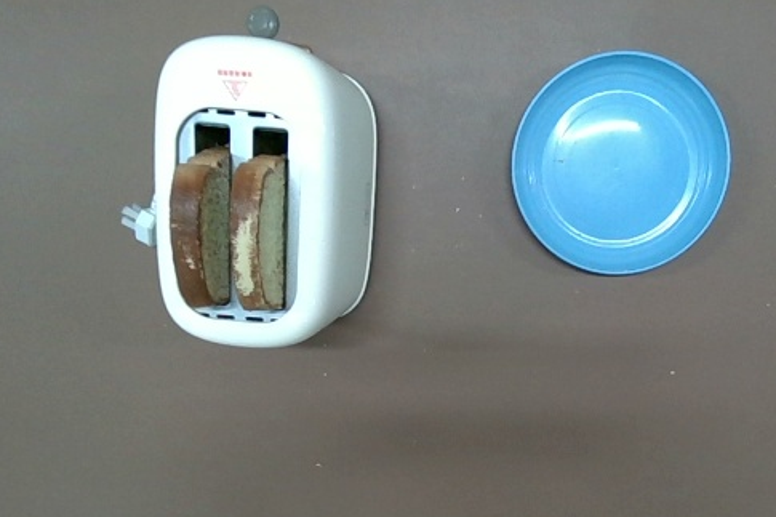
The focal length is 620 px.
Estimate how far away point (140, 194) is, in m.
0.600
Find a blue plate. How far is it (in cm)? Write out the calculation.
Position in the image: (620, 164)
Edges: (570, 264), (671, 63)
Apparent size = sqrt((671 - 570)^2 + (264 - 63)^2) = 225 px
Physical size ≈ 19.8 cm
Depth = focal length * physical size / apparent size = 620 * 19.8 / 225 = 54.6 cm
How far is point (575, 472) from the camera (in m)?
0.652
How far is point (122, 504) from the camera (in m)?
0.671
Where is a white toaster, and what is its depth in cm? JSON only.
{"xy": [330, 173], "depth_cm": 44.4}
